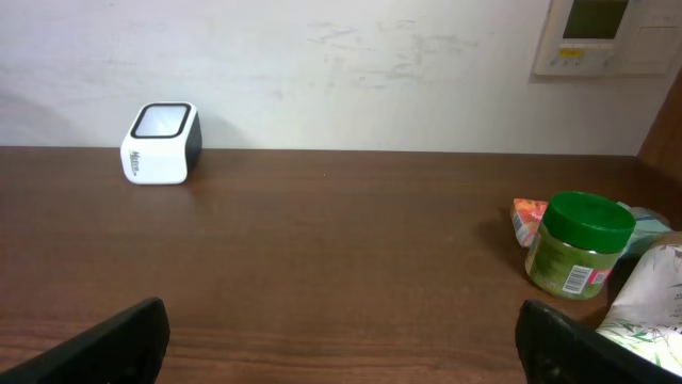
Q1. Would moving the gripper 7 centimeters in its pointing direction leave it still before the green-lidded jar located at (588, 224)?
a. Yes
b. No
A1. a.

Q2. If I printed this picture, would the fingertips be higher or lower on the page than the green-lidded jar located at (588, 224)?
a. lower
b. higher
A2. a.

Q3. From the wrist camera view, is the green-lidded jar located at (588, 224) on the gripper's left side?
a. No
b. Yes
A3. a.

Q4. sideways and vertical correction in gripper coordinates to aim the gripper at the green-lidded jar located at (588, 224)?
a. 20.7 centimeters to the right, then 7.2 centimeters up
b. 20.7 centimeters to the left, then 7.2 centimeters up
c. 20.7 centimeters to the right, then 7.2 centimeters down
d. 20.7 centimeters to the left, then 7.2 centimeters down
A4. c.

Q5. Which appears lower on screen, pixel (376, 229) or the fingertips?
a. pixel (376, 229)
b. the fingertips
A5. b.

